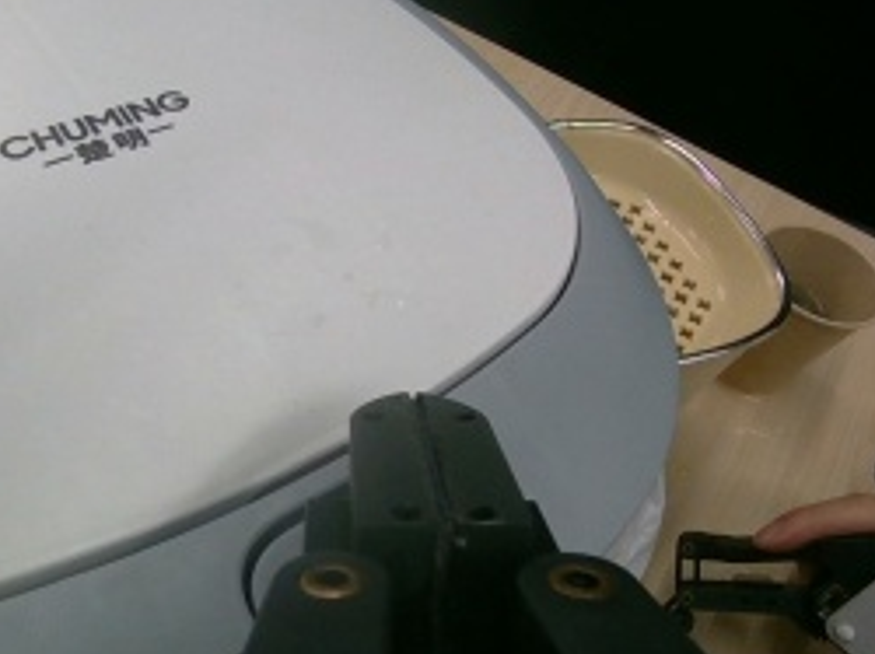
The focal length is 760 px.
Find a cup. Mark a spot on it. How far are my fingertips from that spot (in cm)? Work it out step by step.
Where the fingertips would meet: at (408, 456), depth ≈ 11.2 cm
Cup: at (838, 285), depth ≈ 42.6 cm
Forward = object depth - fingertip depth = 42.6 - 11.2 = 31.4 cm
Right of the fingertips ≈ 27.4 cm
Down from the fingertips ≈ -7.8 cm
Straight-line distance = √(forward² + right² + down²) = √(31.4² + 27.4² + (-7.8)²) = 42.4 cm
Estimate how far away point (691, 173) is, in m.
0.363
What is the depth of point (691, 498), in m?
0.414
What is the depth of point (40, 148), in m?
0.137
